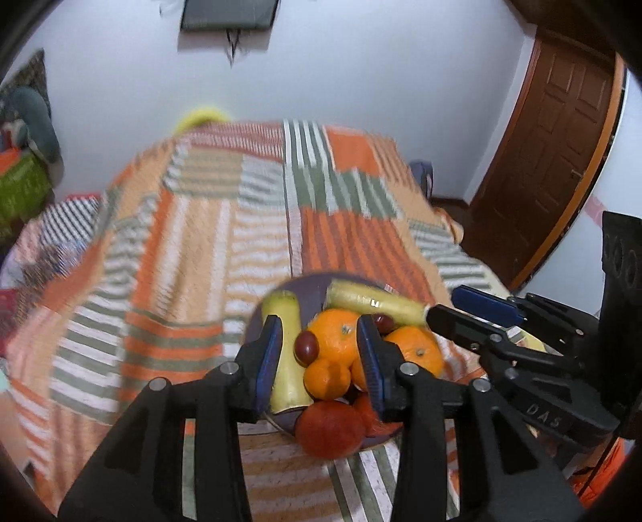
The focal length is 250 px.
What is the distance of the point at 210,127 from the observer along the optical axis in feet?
1.342

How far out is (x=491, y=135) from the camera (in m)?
1.528

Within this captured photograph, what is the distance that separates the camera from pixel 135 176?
32.8 cm

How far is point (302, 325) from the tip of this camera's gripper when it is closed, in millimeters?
111

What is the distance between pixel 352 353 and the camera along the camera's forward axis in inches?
7.55

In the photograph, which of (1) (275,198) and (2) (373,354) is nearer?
(2) (373,354)

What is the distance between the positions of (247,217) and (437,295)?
289 mm

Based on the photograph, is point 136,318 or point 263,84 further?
point 263,84

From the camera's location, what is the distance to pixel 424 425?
50mm

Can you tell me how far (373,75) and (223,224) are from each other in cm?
122.7

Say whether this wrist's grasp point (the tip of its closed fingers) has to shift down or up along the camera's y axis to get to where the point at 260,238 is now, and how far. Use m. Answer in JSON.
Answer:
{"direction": "up", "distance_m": 0.061}

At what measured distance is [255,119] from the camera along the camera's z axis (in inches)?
40.67

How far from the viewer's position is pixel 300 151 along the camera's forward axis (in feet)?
1.519

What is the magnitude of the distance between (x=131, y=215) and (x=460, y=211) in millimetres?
2273

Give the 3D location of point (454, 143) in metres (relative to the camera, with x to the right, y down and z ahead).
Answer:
(1.001, -0.867, 1.505)

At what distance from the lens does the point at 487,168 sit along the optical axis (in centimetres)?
167.0

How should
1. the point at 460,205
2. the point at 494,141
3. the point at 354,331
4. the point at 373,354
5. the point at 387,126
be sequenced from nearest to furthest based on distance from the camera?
the point at 373,354, the point at 354,331, the point at 387,126, the point at 494,141, the point at 460,205

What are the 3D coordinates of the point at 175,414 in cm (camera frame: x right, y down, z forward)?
(-4.9, 5.2, 5.9)

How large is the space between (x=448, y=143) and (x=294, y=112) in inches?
45.63

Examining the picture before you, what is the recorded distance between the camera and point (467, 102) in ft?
4.105

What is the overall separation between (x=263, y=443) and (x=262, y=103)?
1234mm

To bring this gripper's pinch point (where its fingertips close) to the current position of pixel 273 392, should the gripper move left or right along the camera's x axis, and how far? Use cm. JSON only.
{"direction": "left", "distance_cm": 3.6}

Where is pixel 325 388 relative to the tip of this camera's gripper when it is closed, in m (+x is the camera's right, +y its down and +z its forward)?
(0.003, 0.057, 0.027)

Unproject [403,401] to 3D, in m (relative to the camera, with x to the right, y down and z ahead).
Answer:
(0.025, 0.043, 0.063)

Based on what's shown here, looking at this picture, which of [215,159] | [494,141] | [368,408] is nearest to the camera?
[368,408]

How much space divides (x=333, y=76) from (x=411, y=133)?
64.9cm

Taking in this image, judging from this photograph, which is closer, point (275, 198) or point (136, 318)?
point (136, 318)
